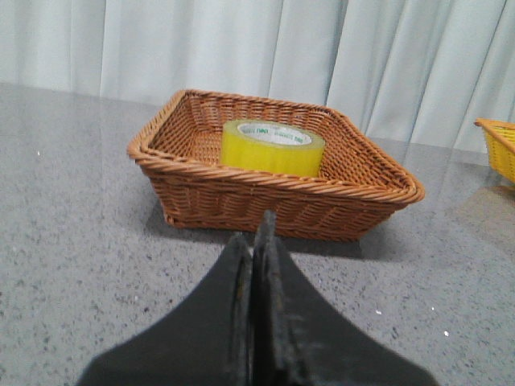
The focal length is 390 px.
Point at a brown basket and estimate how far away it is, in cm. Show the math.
Location: (265, 202)
Edges: (128, 153), (415, 178)
Size in the image = sqrt((415 - 128)^2 + (178 - 153)^2) = 288 px
Actual size: about 24.1 cm
Distance from the camera = focal length * actual size / size in the image = 390 * 24.1 / 288 = 32.6 cm
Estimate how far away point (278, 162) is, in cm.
38.1
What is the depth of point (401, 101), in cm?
79.1
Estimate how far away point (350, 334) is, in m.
0.070
